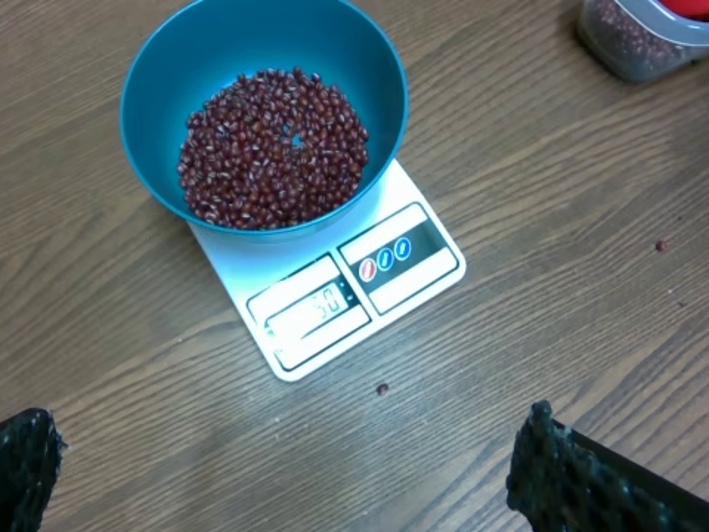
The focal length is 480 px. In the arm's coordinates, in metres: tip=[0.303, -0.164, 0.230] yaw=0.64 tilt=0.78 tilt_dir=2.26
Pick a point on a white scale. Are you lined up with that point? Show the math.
White scale: at (322, 287)
Going straight down, the gripper lands at: (308, 430)
Gap right in the picture ≈ 0.011 m
Gap up in the picture ≈ 0.093 m
Picture right, in the arm's axes = (cos(yaw), sin(yaw)) = (cos(0.64), sin(0.64)) = (0.802, 0.597)
Picture up, in the arm's axes = (-sin(yaw), cos(yaw)) = (-0.597, 0.802)
Move = gap right × picture right + gap up × picture up = 0.011 × (0.802, 0.597) + 0.093 × (-0.597, 0.802) = (-0.047, 0.081) m
New position = tip + move = (0.303, -0.164) + (-0.047, 0.081) = (0.256, -0.083) m
Length of the move = √((-0.047)² + 0.081²) = 0.094 m
Lined up (within 0.02 m)? 0.094 ≥ 0.02, so no
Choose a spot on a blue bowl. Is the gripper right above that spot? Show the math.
Blue bowl: at (223, 39)
Going straight down, the gripper lands at: (308, 430)
Gap right in the picture ≈ -0.054 m
Gap up in the picture ≈ 0.250 m
Picture right, in the arm's axes = (cos(yaw), sin(yaw)) = (cos(0.64), sin(0.64)) = (0.802, 0.597)
Picture up, in the arm's axes = (-sin(yaw), cos(yaw)) = (-0.597, 0.802)
Move = gap right × picture right + gap up × picture up = -0.054 × (0.802, 0.597) + 0.250 × (-0.597, 0.802) = (-0.193, 0.168) m
New position = tip + move = (0.303, -0.164) + (-0.193, 0.168) = (0.110, 0.004) m
Length of the move = √((-0.193)² + 0.168²) = 0.256 m
Lined up (within 0.02 m)? 0.256 ≥ 0.02, so no
